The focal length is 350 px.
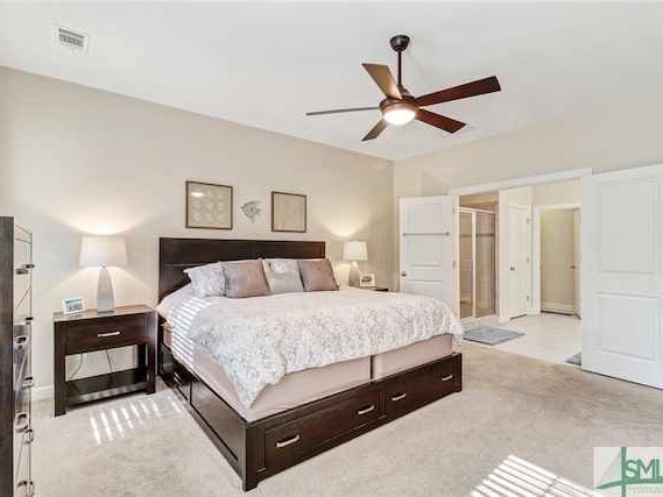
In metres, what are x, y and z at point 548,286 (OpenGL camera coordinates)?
(4.55, -0.81, -7.21)

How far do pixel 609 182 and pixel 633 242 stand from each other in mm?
642

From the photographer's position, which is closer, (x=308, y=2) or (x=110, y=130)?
(x=308, y=2)

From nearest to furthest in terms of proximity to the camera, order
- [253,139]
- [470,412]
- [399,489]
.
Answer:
1. [399,489]
2. [470,412]
3. [253,139]

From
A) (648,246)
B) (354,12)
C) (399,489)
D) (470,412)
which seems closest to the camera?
(399,489)

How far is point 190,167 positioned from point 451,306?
12.5 feet

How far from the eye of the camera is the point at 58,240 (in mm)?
3188

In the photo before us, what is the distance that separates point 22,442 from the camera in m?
1.30

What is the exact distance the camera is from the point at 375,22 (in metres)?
2.34

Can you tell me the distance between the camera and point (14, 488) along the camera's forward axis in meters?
1.07

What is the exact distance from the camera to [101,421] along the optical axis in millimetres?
2675

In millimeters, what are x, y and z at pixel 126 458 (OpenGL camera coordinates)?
(-1271, -1304, -2206)

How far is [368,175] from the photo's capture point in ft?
18.4

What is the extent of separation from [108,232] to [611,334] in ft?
16.7

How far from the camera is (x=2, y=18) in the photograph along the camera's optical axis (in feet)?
7.88

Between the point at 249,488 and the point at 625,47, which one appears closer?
the point at 249,488

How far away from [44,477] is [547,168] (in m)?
5.13

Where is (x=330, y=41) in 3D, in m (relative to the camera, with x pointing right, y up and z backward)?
(-0.01, 1.52, -2.56)

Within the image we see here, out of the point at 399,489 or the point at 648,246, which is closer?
the point at 399,489

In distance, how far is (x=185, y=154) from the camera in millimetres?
3844

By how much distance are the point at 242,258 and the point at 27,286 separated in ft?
8.28

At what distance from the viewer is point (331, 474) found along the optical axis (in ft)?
6.60

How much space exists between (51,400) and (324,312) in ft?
8.49
